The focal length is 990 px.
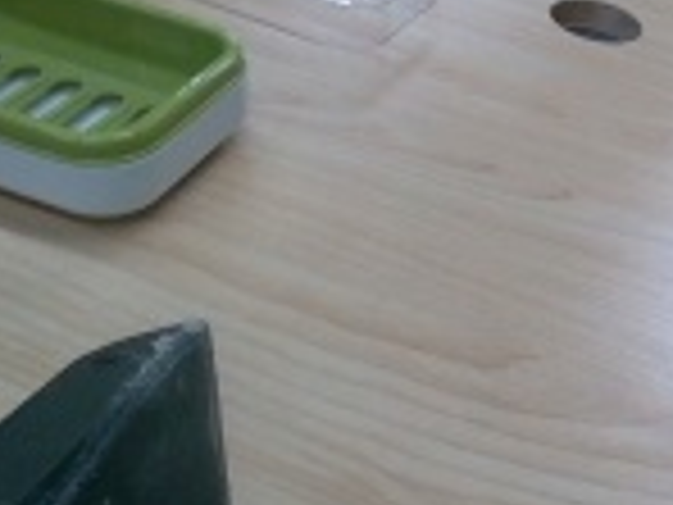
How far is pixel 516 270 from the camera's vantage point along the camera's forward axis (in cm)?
34.7

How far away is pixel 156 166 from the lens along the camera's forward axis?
34.8 centimetres

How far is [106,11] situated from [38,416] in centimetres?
34.7

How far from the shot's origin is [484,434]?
28.7cm

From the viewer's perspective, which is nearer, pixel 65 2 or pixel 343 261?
pixel 343 261

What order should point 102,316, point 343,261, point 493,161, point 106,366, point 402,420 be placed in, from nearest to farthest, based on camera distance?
1. point 106,366
2. point 402,420
3. point 102,316
4. point 343,261
5. point 493,161

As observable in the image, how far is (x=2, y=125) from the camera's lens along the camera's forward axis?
0.34 m

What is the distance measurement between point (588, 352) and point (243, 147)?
0.16m

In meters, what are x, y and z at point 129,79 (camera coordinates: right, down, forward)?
(-0.075, -0.064, 0.409)

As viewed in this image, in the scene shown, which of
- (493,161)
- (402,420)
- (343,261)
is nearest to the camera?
(402,420)

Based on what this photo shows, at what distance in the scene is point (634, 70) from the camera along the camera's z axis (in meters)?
0.47

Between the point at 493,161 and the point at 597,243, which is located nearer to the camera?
the point at 597,243

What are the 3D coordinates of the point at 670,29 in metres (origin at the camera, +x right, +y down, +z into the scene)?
(0.175, -0.119, 0.510)

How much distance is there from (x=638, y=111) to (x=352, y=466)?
0.801 feet

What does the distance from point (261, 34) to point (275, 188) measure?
12.1cm

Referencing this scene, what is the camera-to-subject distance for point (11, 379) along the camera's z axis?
0.988 ft

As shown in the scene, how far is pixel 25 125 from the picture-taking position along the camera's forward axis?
1.114 ft

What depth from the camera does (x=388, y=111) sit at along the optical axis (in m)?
0.43

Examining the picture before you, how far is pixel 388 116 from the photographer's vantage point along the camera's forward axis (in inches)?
16.64

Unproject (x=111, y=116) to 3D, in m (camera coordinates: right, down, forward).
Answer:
(-0.079, -0.049, 0.393)

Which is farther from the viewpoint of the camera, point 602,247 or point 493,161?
point 493,161

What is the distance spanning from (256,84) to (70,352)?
16.8cm

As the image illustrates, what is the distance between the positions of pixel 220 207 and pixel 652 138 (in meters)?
0.19
